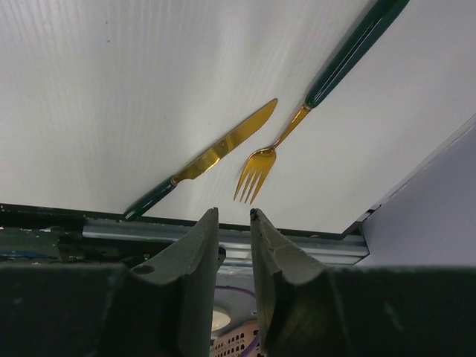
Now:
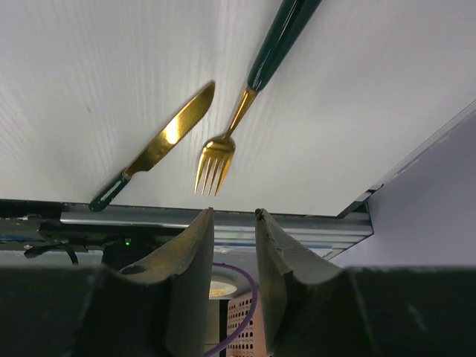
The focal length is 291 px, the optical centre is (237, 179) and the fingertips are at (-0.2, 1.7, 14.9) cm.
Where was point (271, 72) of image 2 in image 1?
[328, 91]
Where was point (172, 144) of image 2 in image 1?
[224, 153]
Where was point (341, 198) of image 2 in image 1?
[347, 214]
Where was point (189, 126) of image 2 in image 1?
[245, 137]
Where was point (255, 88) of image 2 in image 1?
[311, 105]
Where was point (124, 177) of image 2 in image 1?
[172, 183]
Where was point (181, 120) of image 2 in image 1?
[239, 132]
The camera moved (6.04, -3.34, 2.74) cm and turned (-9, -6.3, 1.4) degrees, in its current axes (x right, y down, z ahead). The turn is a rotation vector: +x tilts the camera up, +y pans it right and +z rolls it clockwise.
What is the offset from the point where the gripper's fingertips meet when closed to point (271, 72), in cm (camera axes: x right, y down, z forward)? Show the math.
Same point in image 1: (328, 91)
Lens distortion: small
Without the rotation = (328, 91) rotated by (9, 6.3, -1.4) degrees = (369, 30)
Disparity in x = 369 - 271 = 98 px
Pixels from centre = 369 - 237 = 132 px
Depth = (focal length * move right - pixels from centre * move ahead) / disparity = (291 * 6.04 - 132 * 2.74) / 98 = (1757.64 - 361.68) / 98 = 1395.96 / 98 = 14.2 cm
Right of the camera = (x - centre x) * depth / focal length = (271 - 237) * 14.2 / 291 = 1.7 cm
Down from the camera = (y - centre y) * depth / focal length = (72 - 179) * 14.2 / 291 = -5.2 cm
Offset = (right, down, depth) - fingertips = (1.7, -5.2, 14.2) - (-0.2, 1.7, 14.9) = (1.9, -6.9, -0.7) cm
Between the fingers? no
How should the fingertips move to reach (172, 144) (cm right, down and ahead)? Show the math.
Same point in image 1: (224, 153)
Lens distortion: small
Without the rotation = (224, 153) rotated by (9, 6.3, -1.4) degrees = (255, 106)
Disparity in x = 255 - 172 = 83 px
Pixels from centre = 255 - 237 = 18 px
Depth = (focal length * move right - pixels from centre * move ahead) / disparity = (291 * 6.04 - 18 * 2.74) / 83 = (1757.64 - 49.32) / 83 = 1708.32 / 83 = 20.6 cm
Right of the camera = (x - centre x) * depth / focal length = (172 - 237) * 20.6 / 291 = -4.6 cm
Down from the camera = (y - centre y) * depth / focal length = (144 - 179) * 20.6 / 291 = -2.5 cm
Offset = (right, down, depth) - fingertips = (-4.6, -2.5, 20.6) - (-0.2, 1.7, 14.9) = (-4.4, -4.2, 5.7) cm
Between the fingers? no
